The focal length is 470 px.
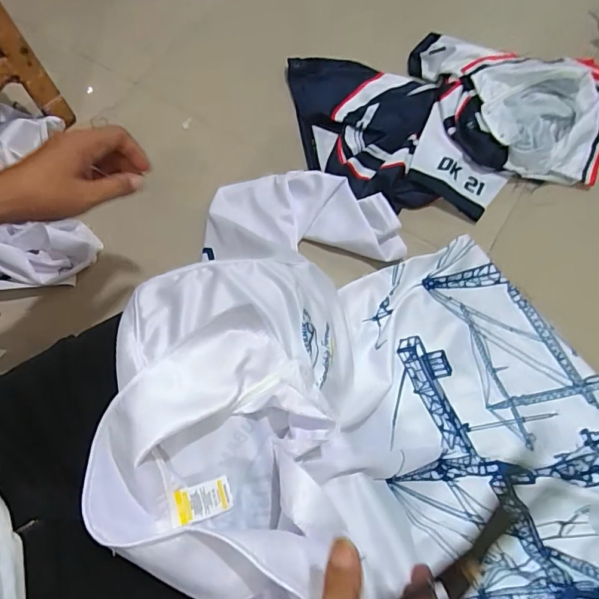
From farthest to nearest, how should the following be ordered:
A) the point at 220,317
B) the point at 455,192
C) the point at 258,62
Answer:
the point at 258,62 → the point at 455,192 → the point at 220,317

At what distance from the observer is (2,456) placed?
0.382 m

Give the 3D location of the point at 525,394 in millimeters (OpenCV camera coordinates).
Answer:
(279, 119, 592)

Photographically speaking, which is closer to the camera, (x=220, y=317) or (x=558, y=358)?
(x=220, y=317)

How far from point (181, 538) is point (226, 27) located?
0.760 meters

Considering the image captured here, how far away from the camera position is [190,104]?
0.732 m

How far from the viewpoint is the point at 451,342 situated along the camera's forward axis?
0.609 metres

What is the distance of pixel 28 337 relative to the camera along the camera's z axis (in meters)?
0.584

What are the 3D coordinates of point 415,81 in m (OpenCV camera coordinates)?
(0.182, -0.342, 0.768)

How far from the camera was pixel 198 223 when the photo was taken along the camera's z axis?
0.713 meters

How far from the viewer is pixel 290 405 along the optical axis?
0.419m

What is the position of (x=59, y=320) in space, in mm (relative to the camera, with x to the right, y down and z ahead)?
(-315, 28, 597)

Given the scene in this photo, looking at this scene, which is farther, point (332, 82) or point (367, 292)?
point (332, 82)

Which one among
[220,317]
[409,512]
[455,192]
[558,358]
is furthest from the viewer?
[455,192]

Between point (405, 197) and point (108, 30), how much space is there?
1.826 ft

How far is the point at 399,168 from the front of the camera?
26.93 inches

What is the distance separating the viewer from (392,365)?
0.585 m

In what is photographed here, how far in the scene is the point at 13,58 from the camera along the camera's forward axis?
59.0 centimetres

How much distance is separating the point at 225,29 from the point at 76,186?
0.490 meters

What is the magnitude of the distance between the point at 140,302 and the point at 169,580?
24.2cm

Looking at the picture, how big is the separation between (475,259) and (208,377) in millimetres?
416

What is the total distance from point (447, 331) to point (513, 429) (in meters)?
0.140
